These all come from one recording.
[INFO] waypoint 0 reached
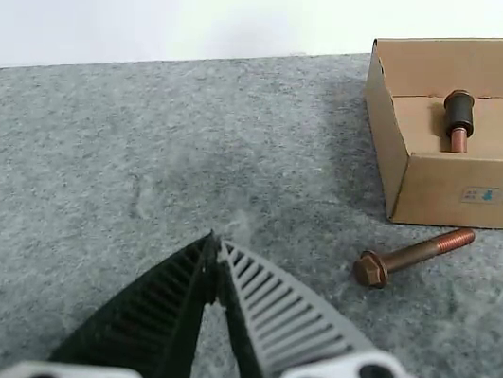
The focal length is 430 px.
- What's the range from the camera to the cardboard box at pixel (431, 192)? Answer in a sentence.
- By my estimate, the cardboard box at pixel (431, 192) is 236 mm from the camera.
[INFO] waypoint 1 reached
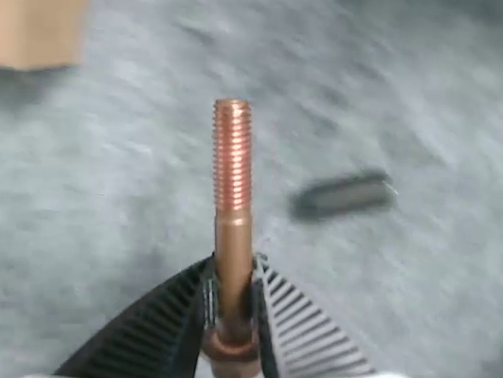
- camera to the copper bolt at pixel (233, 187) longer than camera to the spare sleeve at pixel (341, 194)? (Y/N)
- N.
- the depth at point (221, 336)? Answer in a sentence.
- Along the camera's viewing axis, point (221, 336) is 117 mm out.
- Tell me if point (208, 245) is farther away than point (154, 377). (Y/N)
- Y.
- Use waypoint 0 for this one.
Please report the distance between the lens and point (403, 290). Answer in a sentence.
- The z-distance from the camera to point (403, 290) is 224 mm.
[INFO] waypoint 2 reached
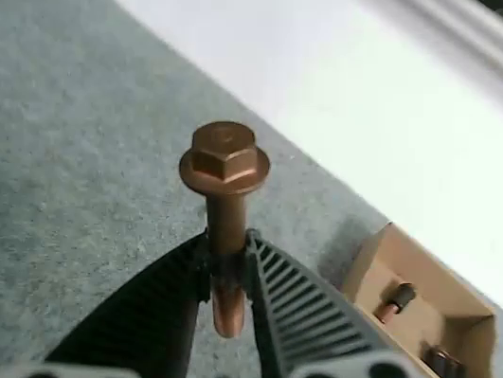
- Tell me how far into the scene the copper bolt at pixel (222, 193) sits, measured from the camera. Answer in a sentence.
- The copper bolt at pixel (222, 193) sits 100 mm from the camera.
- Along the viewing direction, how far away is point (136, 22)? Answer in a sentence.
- The camera sees point (136, 22) at a depth of 548 mm.
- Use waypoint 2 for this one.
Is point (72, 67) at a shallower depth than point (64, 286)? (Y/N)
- N.
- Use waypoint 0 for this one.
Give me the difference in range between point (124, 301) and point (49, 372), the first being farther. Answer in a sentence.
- The camera's distance to point (124, 301) is greater than its distance to point (49, 372) by 25 mm.
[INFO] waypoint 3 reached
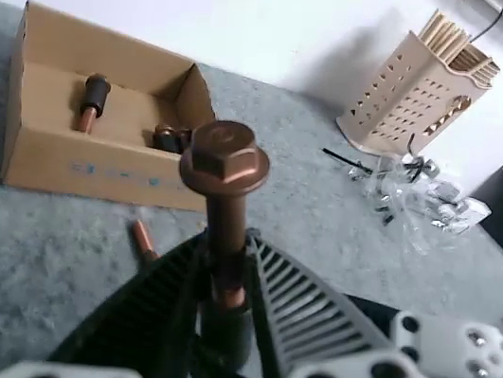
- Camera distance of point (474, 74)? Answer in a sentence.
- The camera sees point (474, 74) at a depth of 569 mm.
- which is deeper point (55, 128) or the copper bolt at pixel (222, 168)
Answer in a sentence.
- Of point (55, 128) and the copper bolt at pixel (222, 168), the one farther from the camera is point (55, 128).
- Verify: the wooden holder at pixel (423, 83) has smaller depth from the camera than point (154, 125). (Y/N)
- N.
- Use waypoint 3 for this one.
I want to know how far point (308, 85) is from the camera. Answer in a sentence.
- Looking through the camera, point (308, 85) is about 637 mm away.
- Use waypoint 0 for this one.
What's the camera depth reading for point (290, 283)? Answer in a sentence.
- Along the camera's viewing axis, point (290, 283) is 106 mm out.
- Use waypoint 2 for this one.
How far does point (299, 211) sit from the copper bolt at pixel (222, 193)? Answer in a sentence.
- A string stretched from the copper bolt at pixel (222, 193) to point (299, 211) would measure 377 mm.
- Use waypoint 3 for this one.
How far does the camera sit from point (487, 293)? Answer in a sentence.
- The distance between the camera and point (487, 293) comes out to 511 mm.
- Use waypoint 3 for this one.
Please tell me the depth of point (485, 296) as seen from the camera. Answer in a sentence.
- Point (485, 296) has a depth from the camera of 503 mm.
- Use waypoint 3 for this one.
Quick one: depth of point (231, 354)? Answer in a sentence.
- The distance from the camera to point (231, 354) is 138 mm.
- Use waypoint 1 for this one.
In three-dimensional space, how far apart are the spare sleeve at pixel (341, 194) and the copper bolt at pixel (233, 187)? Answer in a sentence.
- Between the spare sleeve at pixel (341, 194) and the copper bolt at pixel (233, 187), the distance is 110 mm.
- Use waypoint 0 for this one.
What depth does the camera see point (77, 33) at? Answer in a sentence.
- The distance from the camera to point (77, 33) is 417 mm.
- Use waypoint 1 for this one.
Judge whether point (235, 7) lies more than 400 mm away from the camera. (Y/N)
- N.
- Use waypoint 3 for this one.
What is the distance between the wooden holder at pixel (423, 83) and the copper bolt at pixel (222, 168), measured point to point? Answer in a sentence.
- From the wooden holder at pixel (423, 83) to the copper bolt at pixel (222, 168) it is 520 mm.
